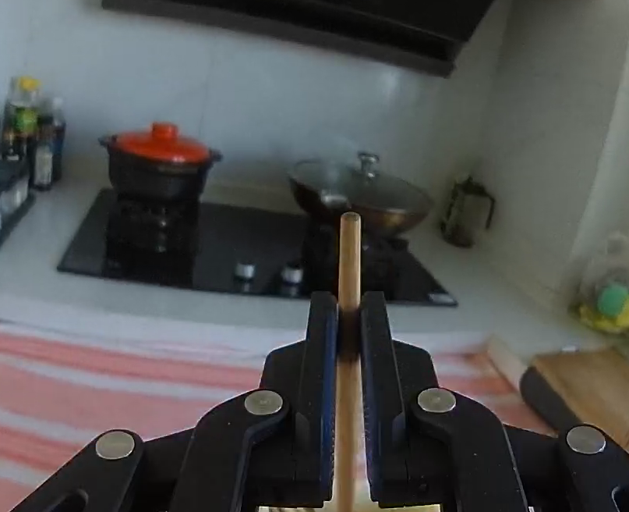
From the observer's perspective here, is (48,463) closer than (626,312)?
Yes

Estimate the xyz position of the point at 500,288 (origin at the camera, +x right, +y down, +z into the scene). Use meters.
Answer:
(0.430, 0.084, 1.071)

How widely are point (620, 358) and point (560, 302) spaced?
0.808ft

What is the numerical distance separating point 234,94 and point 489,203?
72.4cm

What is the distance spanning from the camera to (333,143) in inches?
49.09

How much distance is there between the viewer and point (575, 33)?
3.042ft

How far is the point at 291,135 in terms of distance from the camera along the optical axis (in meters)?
1.214

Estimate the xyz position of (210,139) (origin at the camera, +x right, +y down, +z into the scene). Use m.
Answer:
(-0.264, -0.288, 1.171)

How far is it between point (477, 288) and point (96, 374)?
798 millimetres

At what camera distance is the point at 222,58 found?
109.1cm

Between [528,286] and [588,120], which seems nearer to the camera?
[588,120]

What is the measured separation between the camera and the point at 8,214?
80.4 centimetres

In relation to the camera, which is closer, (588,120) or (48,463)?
(48,463)

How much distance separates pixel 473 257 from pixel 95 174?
1006mm

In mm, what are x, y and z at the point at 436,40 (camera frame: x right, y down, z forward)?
(305, -534, 1091)

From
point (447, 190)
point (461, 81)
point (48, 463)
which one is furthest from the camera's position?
point (447, 190)

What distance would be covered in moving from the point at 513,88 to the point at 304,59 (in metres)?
0.572

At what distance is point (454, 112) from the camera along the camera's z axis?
4.202ft

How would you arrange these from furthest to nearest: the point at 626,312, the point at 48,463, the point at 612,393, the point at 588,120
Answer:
the point at 588,120, the point at 626,312, the point at 612,393, the point at 48,463

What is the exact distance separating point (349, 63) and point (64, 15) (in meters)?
0.743

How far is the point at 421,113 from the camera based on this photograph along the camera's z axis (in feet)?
4.141

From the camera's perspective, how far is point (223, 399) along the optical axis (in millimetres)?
645

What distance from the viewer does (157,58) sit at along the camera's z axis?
3.459ft
